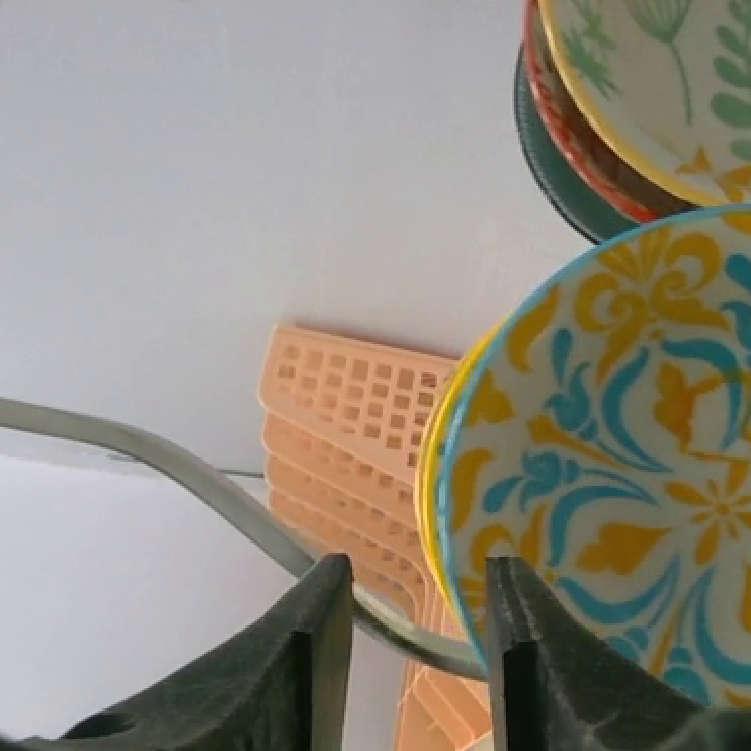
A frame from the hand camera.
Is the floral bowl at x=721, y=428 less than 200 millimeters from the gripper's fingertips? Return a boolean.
true
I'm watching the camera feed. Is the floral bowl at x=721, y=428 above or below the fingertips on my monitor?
above
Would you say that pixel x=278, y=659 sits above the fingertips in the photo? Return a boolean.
false
